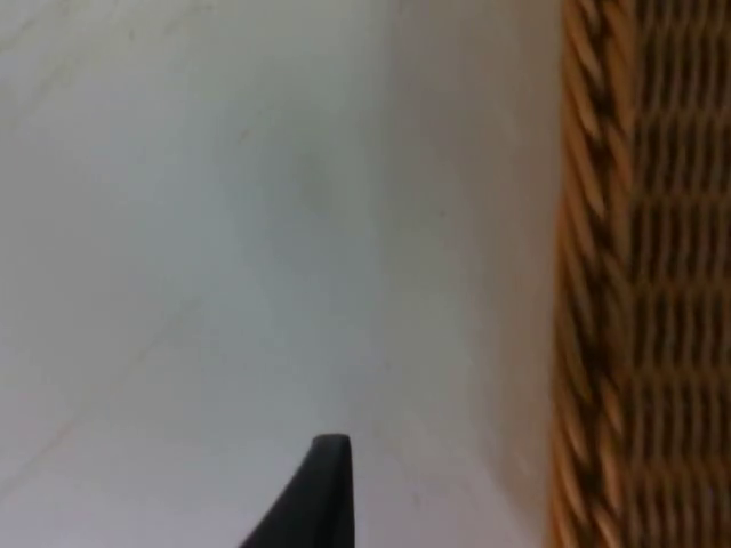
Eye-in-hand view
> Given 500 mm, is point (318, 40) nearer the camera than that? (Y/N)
Y.
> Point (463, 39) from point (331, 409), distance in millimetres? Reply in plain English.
It comes to 121 mm.
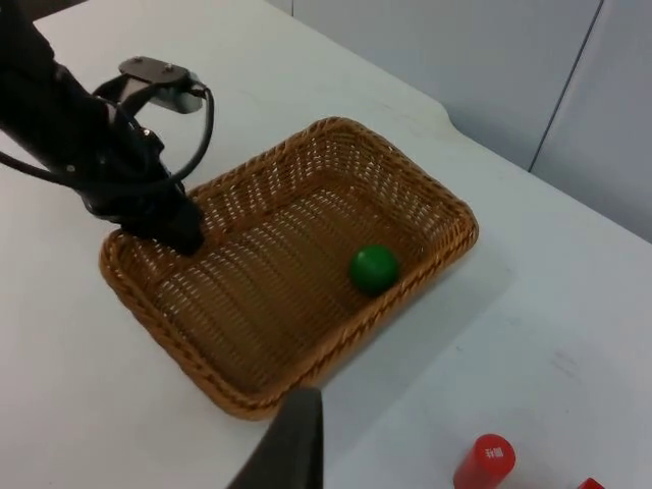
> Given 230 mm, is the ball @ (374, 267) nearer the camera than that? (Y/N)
N.
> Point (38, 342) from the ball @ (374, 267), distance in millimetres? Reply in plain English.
It comes to 293 mm.
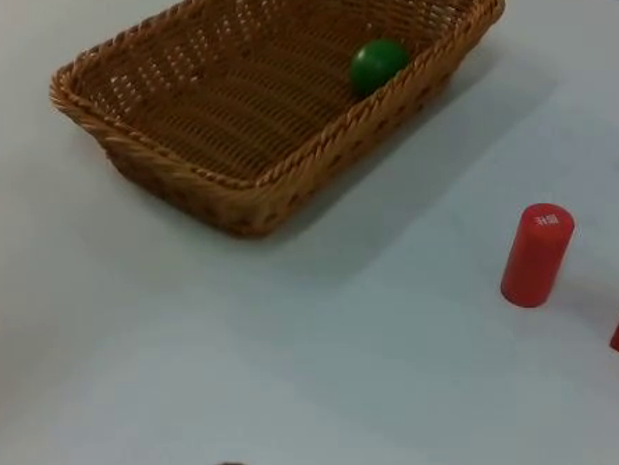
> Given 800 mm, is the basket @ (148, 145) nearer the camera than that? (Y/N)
Y.
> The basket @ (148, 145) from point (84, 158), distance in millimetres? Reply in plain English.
It comes to 109 mm.
